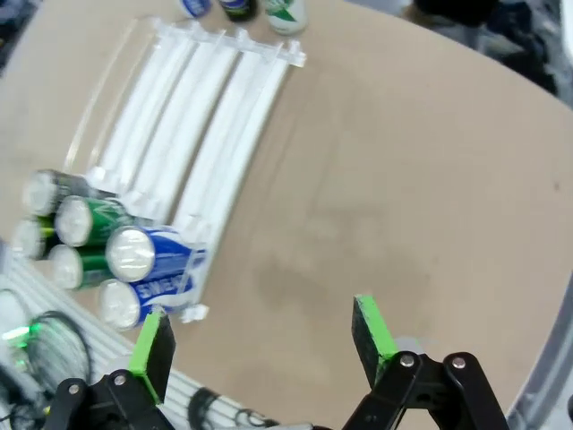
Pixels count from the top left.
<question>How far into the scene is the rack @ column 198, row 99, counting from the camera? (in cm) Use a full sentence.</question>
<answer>From the lens, the rack @ column 198, row 99 is about 41.7 cm away.</answer>
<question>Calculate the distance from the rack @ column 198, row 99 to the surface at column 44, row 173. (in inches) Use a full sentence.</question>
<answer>The rack @ column 198, row 99 and the surface at column 44, row 173 are 8.9 in apart.</answer>
